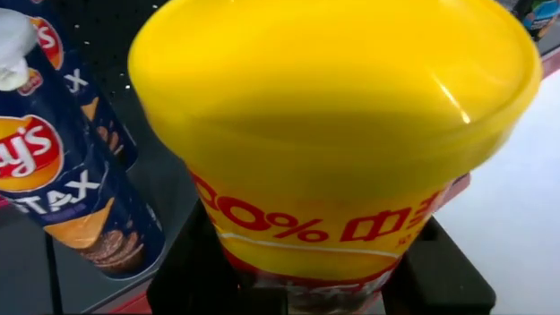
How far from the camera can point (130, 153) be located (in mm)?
332

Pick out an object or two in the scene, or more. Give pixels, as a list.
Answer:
- yellow lid (333, 131)

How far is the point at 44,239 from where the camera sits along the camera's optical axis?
28.2 centimetres

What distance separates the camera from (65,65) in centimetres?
23.8

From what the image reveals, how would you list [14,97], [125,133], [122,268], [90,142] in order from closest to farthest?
[14,97] < [90,142] < [122,268] < [125,133]

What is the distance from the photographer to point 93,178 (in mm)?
168

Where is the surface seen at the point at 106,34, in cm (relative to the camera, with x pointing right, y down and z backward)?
(-22.9, -16.2, -38.4)

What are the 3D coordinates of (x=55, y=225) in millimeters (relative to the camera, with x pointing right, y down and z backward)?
(-133, 40, -170)

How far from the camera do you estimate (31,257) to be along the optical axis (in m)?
0.27

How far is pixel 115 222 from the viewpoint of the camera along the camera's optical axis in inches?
7.66

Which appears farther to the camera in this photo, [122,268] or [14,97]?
[122,268]

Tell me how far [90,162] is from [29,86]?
5.1 centimetres

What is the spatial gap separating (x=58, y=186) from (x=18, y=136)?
0.113ft

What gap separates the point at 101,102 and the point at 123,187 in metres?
0.13

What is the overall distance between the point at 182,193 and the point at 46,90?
191 millimetres

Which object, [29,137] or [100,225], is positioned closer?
[29,137]

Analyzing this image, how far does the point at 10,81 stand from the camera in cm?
11.9

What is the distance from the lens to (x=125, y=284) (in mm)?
246
